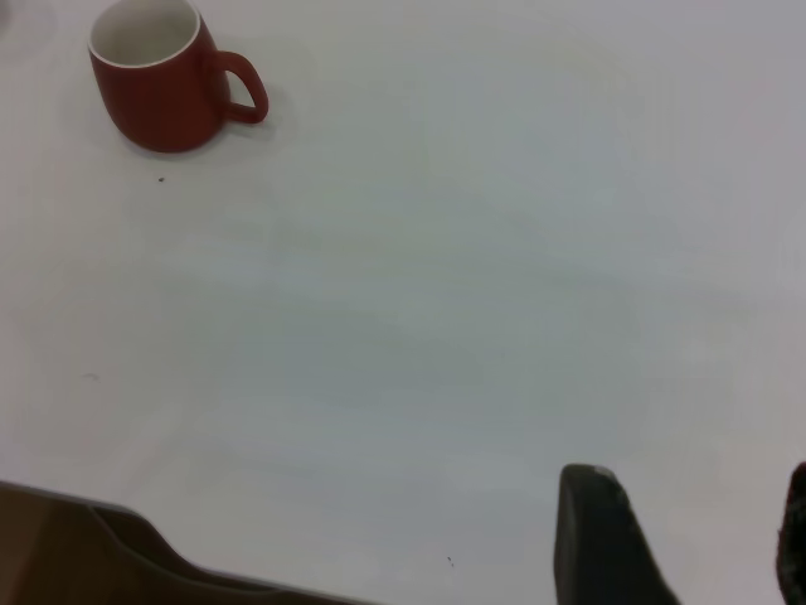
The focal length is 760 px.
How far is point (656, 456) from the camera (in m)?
0.470
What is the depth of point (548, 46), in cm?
64.2
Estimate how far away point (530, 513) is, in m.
0.456
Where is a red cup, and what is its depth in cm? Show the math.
Position in the image: (158, 62)
Edge pixels: (102, 95), (217, 50)
Span in pixels = sqrt((217 - 102)^2 + (95 - 50)^2) = 123 px
Actual span: about 8.9 cm
Distance from the camera = focal length * actual span / span in pixels = 760 * 8.9 / 123 = 55.0 cm
